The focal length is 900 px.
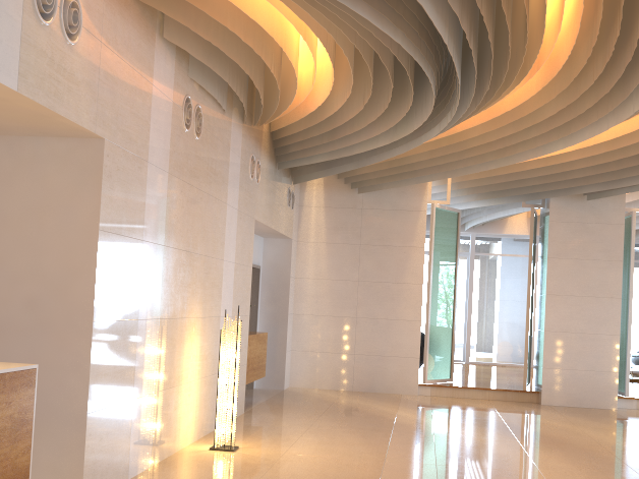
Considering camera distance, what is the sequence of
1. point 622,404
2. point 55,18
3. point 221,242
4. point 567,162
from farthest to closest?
point 622,404
point 567,162
point 221,242
point 55,18

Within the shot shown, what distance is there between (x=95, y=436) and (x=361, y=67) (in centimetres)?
568

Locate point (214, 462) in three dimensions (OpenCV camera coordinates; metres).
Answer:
(-0.97, 2.05, 8.26)

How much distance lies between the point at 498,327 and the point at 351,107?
1329cm

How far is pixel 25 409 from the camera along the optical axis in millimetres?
5313

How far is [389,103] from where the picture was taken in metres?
10.6

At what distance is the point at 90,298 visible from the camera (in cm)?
636

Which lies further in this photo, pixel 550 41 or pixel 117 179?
pixel 550 41

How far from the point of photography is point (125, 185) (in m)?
6.92

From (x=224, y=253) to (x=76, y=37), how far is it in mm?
4778

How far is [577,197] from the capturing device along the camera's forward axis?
1540 centimetres

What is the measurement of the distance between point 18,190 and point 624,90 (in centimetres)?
555

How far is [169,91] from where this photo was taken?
26.1 ft

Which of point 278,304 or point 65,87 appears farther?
point 278,304

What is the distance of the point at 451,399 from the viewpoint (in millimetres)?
15385

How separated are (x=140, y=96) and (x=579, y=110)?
4.85 meters

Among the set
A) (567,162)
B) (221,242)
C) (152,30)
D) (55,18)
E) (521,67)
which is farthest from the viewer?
(567,162)

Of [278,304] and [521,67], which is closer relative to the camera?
[521,67]

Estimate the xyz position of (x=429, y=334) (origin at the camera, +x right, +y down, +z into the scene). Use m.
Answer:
(1.95, 1.68, 15.93)

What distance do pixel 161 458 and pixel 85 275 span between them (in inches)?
98.7

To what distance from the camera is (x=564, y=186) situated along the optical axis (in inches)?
576

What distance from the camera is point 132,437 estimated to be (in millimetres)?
7329

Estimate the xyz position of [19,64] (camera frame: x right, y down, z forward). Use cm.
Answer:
(-168, -98, 508)
